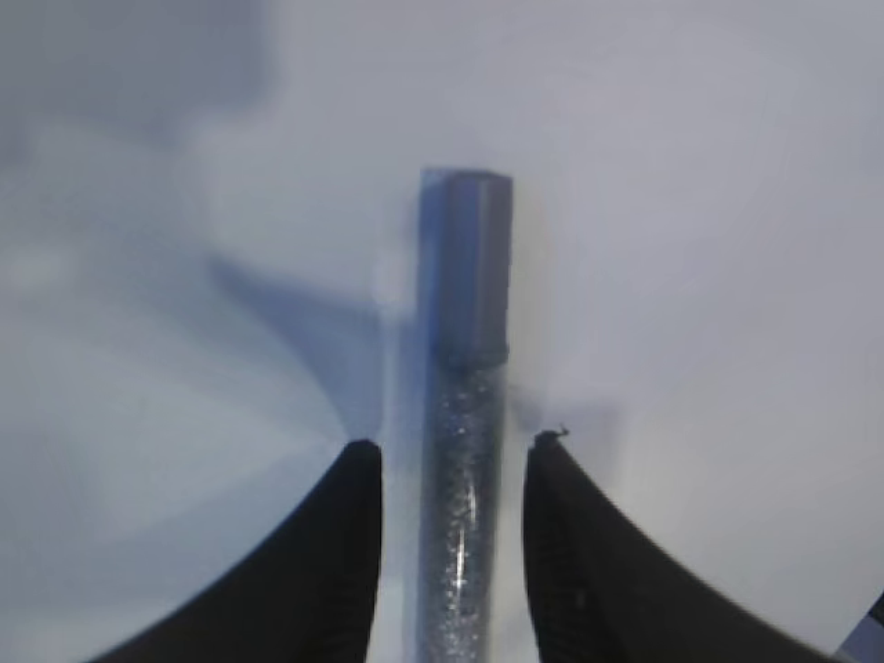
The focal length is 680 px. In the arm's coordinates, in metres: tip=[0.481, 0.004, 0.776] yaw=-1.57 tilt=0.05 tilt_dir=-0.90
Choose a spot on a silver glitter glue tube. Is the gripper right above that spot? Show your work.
Silver glitter glue tube: pixel (467, 347)
Where the gripper would land: (453, 470)
Error right in the picture ≈ 0.002 m
Error up in the picture ≈ 0.025 m
Picture right, in the arm's axes = (cos(yaw), sin(yaw)) = (cos(-1.57), sin(-1.57)) = (0.001, -1.000)
Picture up, in the arm's axes = (-sin(yaw), cos(yaw)) = (1.000, 0.001)
Move = error right × picture right + error up × picture up = 0.002 × (0.001, -1.000) + 0.025 × (1.000, 0.001) = (0.025, -0.002) m
New position = tip + move = (0.481, 0.004) + (0.025, -0.002) = (0.506, 0.002) m
Distance to move = √(0.025² + (-0.002)²) = 0.025 m
Lined up (within 0.02 m)? 0.025 ≥ 0.02, so no
